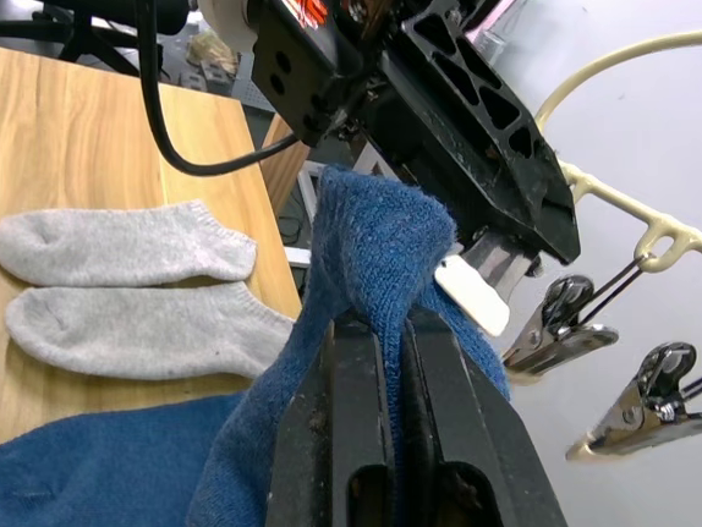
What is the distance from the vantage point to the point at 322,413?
68 mm

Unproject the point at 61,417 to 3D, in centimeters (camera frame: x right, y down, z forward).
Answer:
(-16.4, 8.8, 26.6)

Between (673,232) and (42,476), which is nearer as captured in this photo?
(673,232)

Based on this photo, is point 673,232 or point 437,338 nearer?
point 437,338

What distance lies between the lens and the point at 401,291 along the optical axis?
0.288ft

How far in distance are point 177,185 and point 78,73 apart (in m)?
0.181

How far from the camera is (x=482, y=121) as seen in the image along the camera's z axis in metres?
0.119

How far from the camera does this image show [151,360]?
11.85 inches

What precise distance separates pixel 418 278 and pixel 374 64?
0.201ft

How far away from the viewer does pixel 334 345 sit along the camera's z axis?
0.256 ft

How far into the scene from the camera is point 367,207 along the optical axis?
3.78 inches

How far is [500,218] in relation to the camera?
0.401ft

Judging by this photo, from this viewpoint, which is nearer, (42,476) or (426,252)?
(426,252)

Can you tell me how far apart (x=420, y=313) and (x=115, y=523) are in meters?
0.238

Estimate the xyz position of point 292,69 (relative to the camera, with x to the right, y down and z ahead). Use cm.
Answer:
(-1.6, -5.3, 13.1)

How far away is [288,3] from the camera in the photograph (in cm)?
11.9

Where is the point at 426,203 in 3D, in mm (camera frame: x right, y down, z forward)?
(15, -12, 96)

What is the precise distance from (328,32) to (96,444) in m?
0.242

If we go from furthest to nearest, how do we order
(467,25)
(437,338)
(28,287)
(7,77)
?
(7,77) > (28,287) > (467,25) > (437,338)

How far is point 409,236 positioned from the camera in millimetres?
93

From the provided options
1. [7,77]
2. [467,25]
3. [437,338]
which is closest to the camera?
[437,338]

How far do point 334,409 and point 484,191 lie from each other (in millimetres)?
76

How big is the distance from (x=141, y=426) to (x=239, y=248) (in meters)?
0.172
